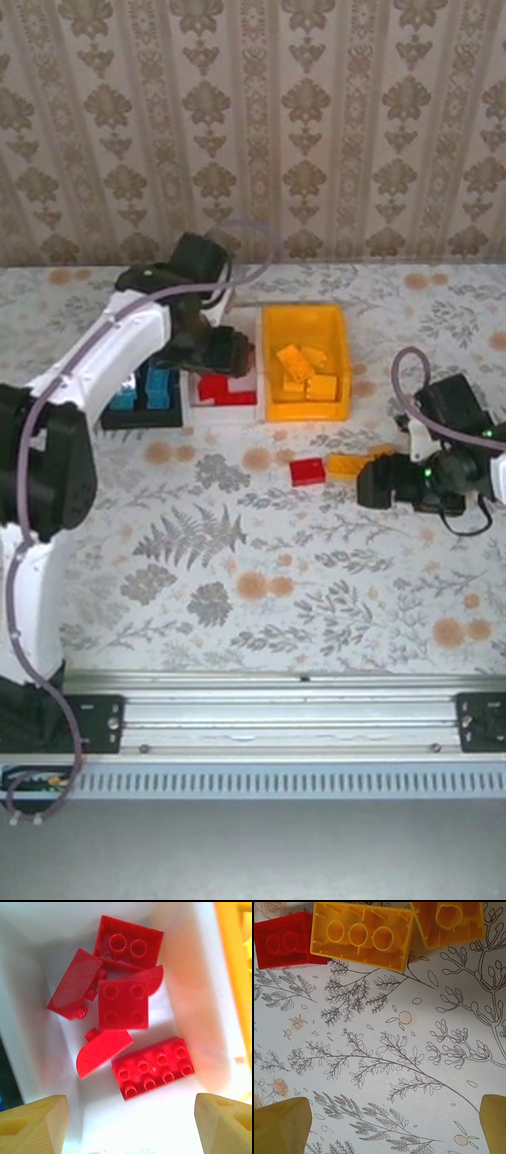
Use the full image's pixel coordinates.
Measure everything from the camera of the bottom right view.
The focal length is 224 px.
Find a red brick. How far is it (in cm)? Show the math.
Position in the image: (285, 941)
Edges: (285, 915), (293, 965)
Apparent size = √((293 − 285)² + (965 − 915)²) = 51 px
True size ≈ 3.1 cm
Depth = focal length × true size / apparent size = 224 × 3.1 / 51 = 13.6 cm
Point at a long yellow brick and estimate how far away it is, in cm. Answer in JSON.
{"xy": [361, 936], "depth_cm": 13.0}
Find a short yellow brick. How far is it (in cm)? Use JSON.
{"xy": [449, 913], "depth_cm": 11.2}
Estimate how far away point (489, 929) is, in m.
0.119
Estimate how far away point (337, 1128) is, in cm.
19.0
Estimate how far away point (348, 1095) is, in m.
0.179
